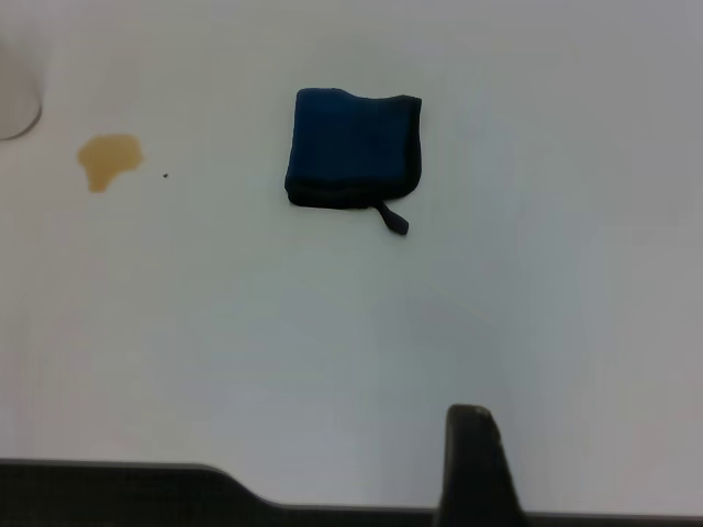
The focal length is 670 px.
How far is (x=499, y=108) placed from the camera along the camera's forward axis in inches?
23.70

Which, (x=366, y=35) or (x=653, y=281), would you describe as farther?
(x=366, y=35)

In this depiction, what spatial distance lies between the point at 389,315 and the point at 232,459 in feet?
0.503

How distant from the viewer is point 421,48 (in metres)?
0.640

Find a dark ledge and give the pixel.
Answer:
(110, 493)

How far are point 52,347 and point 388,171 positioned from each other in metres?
0.294

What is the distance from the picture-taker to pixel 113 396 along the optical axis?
48.0 cm

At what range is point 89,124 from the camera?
0.601 meters

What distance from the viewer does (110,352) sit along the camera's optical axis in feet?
1.627

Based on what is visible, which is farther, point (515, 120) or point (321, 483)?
point (515, 120)

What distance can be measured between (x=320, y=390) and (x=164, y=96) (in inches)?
12.54

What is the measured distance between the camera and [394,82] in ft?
2.032

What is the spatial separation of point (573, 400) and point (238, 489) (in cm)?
23.9

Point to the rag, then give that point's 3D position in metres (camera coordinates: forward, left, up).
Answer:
(353,148), at (0.566, -0.006, 0.102)

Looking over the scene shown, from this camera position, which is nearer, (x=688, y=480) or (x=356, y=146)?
(x=688, y=480)

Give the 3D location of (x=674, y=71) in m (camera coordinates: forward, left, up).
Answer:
(0.619, -0.302, 0.181)

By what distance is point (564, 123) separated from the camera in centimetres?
59.1

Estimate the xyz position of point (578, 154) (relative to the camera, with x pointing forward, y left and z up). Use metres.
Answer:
(0.575, -0.199, 0.098)

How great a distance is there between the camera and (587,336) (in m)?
0.495
